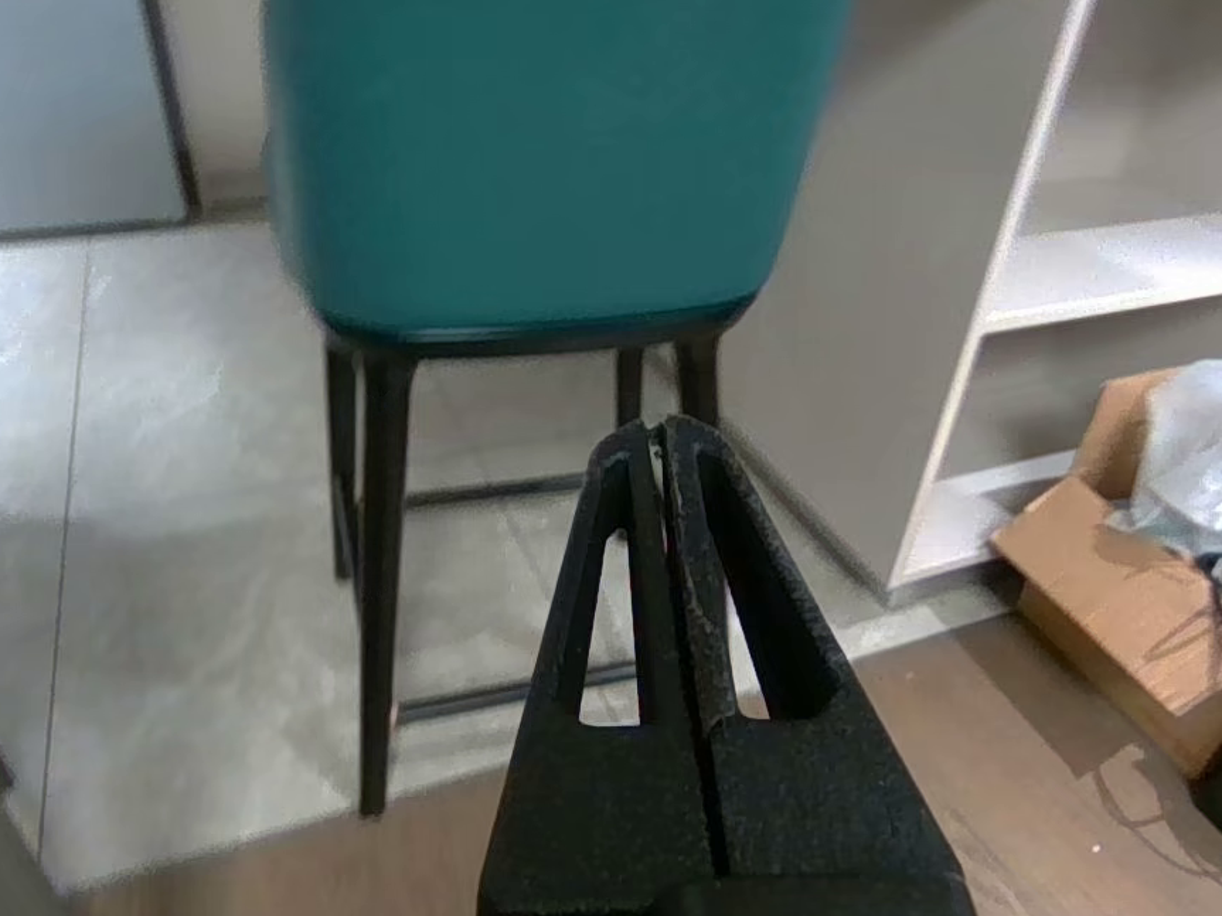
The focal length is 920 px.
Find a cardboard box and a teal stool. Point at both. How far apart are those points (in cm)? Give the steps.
Cardboard box: pixel (1113, 596), depth ≈ 100.6 cm
Teal stool: pixel (540, 136), depth ≈ 54.8 cm
Gap across the image ≈ 69.1 cm
Depth gap = 100.6 - 54.8 = 45.8 cm
Straight-line distance = √(gap across the image² + depth gap²) = √(69.1² + 45.8²) = 82.9 cm
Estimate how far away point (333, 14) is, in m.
0.48
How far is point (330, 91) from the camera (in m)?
0.51
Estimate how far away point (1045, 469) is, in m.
1.31
